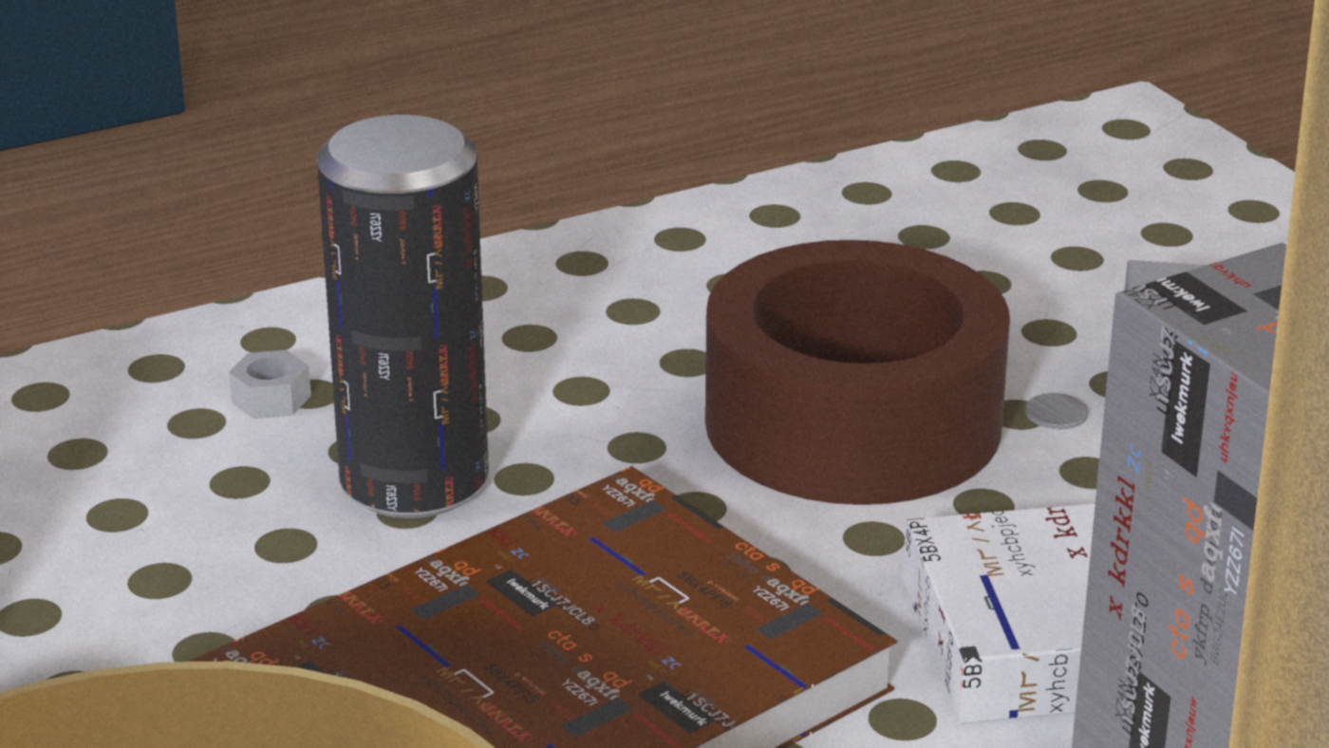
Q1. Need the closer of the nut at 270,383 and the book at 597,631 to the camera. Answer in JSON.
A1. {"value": "book"}

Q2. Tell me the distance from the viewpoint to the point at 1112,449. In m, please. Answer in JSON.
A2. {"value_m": 0.781}

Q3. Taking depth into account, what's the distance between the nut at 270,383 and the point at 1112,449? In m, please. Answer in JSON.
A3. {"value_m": 0.361}

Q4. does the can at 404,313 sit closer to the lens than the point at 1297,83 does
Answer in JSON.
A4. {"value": true}

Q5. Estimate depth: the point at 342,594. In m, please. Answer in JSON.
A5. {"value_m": 0.892}

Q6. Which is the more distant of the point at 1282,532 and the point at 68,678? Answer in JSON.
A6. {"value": "point at 68,678"}

